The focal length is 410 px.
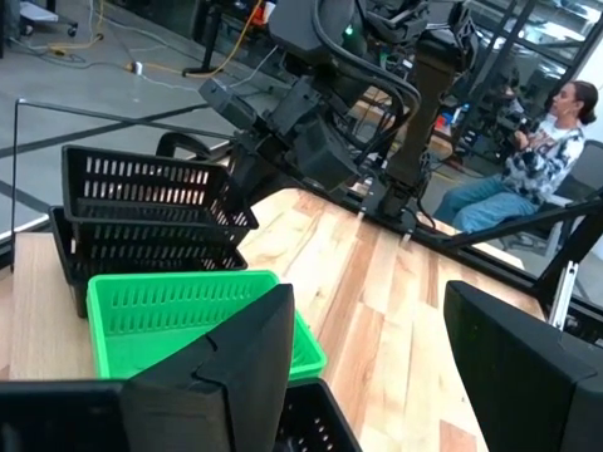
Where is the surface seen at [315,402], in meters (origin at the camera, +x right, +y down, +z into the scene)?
(0.011, 0.128, 0.294)

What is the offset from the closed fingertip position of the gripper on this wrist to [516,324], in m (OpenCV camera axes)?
(0.023, -0.001, -0.034)

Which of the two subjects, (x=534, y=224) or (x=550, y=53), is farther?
(x=550, y=53)

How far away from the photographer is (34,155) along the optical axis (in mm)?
2122

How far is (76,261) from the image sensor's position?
1.186ft

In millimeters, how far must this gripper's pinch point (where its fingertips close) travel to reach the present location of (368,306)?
503

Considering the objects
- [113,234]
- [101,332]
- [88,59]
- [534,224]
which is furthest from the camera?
[88,59]

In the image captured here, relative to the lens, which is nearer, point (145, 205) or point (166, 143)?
point (145, 205)

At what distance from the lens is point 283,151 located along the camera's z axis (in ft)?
1.273

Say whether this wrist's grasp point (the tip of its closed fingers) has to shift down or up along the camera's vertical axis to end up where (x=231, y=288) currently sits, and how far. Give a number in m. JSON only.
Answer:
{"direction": "down", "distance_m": 0.035}

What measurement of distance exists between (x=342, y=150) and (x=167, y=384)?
0.322 metres

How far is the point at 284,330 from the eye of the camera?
0.297ft

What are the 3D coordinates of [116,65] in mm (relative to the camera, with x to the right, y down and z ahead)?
(-1620, -1406, 3686)

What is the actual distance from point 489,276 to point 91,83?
3.287 meters

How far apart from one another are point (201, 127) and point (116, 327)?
2.986 metres

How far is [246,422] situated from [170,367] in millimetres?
16

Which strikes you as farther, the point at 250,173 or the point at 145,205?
the point at 145,205

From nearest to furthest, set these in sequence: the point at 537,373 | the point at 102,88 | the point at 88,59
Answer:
the point at 537,373 < the point at 102,88 < the point at 88,59

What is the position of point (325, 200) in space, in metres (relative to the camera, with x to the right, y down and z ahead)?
(0.053, -0.054, 0.864)

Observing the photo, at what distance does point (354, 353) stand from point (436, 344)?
0.485 ft

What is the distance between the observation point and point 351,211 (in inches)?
33.90

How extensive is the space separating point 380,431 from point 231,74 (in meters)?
3.994

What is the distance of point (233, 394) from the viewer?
0.061m

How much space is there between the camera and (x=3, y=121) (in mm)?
2295

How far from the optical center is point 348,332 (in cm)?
53.2

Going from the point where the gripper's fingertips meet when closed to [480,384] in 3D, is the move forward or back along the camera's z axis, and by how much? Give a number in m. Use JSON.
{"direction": "back", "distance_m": 0.026}

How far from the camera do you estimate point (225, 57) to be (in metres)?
4.026
